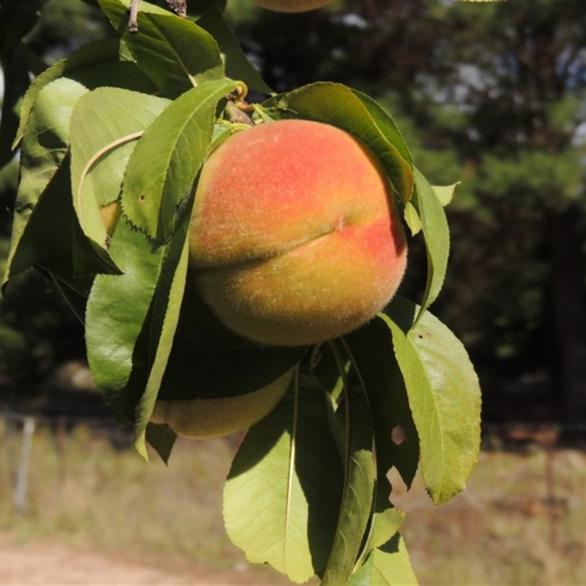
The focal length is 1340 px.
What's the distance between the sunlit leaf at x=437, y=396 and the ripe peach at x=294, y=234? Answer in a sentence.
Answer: The distance from the sunlit leaf at x=437, y=396 to the ripe peach at x=294, y=234 is 8.2 cm.
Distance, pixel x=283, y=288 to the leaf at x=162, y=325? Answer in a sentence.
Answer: The distance separating pixel x=283, y=288 and the leaf at x=162, y=325 is roughly 4.1 cm.
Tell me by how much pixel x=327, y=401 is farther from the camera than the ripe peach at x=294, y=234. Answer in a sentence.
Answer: How much farther pixel x=327, y=401 is than the ripe peach at x=294, y=234 from the camera: 7.9 cm.
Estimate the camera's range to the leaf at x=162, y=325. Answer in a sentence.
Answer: Along the camera's viewing axis, the leaf at x=162, y=325 is 40.1 cm out.
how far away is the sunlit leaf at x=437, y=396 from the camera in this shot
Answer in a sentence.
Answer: The distance from the camera to the sunlit leaf at x=437, y=396 is 45.4 cm.
